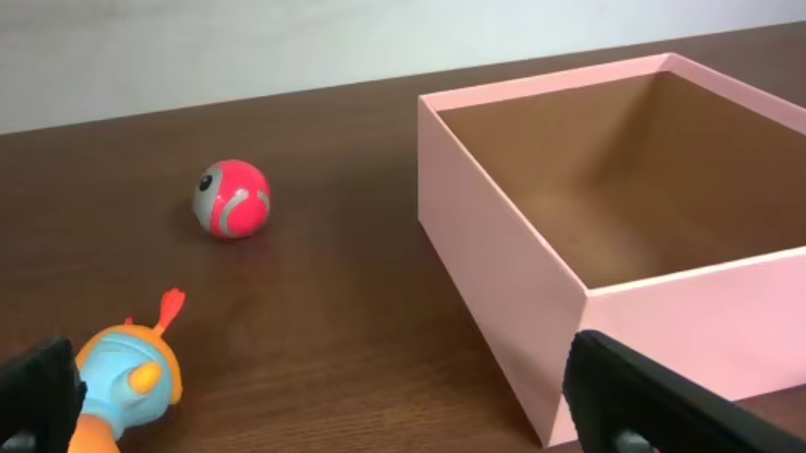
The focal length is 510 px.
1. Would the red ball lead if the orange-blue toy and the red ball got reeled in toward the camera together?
no
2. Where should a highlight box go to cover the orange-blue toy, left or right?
left
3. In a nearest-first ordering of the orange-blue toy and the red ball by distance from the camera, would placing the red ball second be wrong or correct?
correct
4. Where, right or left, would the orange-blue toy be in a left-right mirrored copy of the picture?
right
